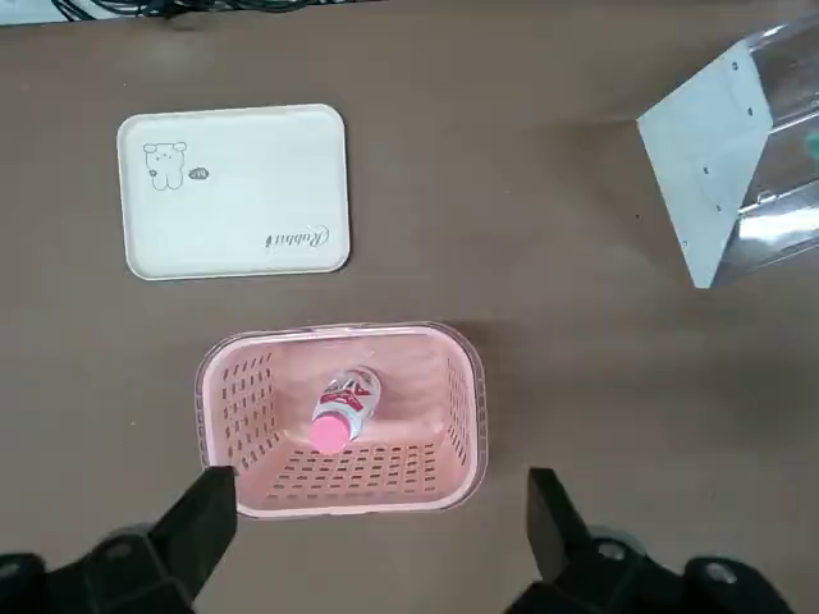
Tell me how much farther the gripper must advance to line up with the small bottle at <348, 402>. about 13.9 in
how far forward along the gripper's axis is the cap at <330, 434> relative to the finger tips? about 12.1 in
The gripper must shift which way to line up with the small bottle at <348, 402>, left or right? left
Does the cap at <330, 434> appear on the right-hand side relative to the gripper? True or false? false
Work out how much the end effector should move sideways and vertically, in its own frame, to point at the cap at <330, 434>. 2.9 in left, 4.1 in down
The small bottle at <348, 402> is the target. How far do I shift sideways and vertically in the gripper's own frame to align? 2.5 in left, 3.4 in down
